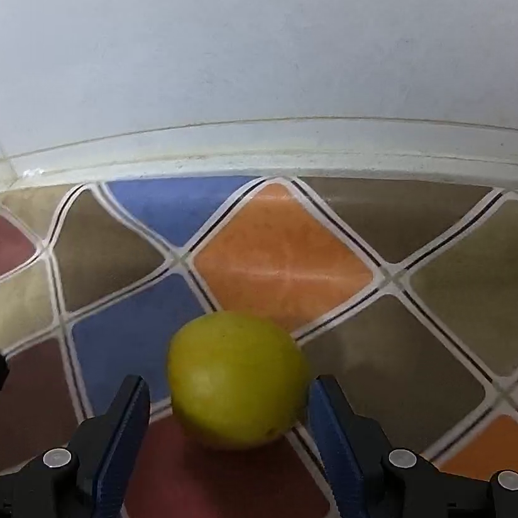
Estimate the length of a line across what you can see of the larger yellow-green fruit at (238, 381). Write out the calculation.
Real size ≈ 4.5 cm
Opposite edges: (238, 312), (238, 449)
Apparent size = 449 - 312 = 137 px
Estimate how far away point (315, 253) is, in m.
0.17
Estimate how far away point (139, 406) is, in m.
0.11
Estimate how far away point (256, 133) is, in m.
0.19
